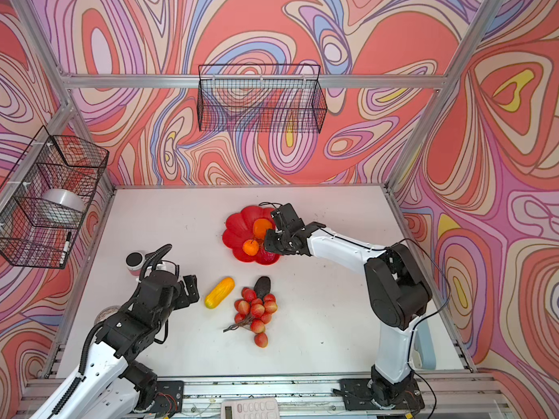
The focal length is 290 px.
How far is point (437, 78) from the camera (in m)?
0.930
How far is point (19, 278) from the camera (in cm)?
75.7
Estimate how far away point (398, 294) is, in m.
0.513
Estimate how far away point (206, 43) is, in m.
0.870
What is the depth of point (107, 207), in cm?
122.6
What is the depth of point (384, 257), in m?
0.553
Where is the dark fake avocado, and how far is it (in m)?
(262, 285), 0.909 m
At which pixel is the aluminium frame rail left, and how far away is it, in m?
(65, 119), 0.898 m
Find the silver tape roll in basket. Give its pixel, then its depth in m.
(58, 206), 0.712 m
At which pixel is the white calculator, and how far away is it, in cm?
(254, 417), 70.1 cm
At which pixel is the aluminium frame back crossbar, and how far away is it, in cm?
(69, 82), 90.8 cm
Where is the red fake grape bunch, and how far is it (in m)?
(252, 312), 0.809 m
